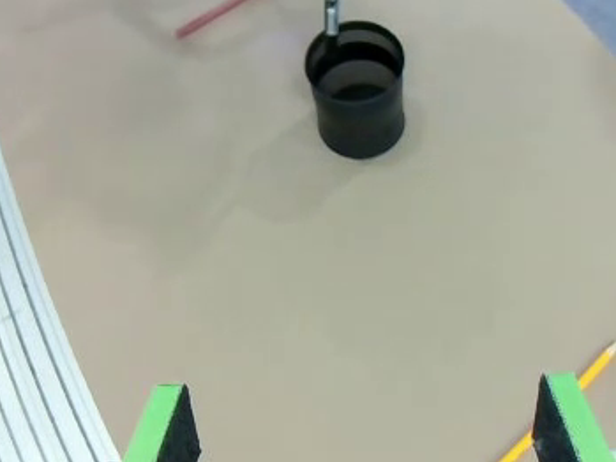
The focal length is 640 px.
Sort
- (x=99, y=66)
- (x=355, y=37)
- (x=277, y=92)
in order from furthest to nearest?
(x=99, y=66) → (x=277, y=92) → (x=355, y=37)

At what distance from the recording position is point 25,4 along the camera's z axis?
727 mm

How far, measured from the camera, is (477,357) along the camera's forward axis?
0.505 metres

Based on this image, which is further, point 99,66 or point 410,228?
point 99,66

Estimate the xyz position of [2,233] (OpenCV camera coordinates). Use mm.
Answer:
(-396, 5, 769)

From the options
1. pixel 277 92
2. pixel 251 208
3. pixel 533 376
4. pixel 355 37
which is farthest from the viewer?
pixel 277 92

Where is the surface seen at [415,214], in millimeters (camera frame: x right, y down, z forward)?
(94, -15, 557)

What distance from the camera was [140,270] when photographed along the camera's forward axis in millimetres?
576

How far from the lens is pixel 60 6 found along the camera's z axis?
714mm

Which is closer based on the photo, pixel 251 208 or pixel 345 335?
pixel 345 335

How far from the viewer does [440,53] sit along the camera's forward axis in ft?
2.008

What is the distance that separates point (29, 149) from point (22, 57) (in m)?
0.135

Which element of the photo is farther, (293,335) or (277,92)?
(277,92)

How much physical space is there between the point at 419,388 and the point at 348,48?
0.295 meters

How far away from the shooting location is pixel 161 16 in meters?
0.681

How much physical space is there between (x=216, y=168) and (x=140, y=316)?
0.155 m

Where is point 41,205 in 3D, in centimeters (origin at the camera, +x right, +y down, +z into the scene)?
(-27.2, -2.5, 61.7)

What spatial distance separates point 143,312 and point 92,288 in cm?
6.0

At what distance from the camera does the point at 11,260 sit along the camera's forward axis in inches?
29.66

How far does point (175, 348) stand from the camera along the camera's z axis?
546 millimetres

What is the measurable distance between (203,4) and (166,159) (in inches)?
7.64

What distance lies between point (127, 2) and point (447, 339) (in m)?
0.516

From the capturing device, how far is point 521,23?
613mm
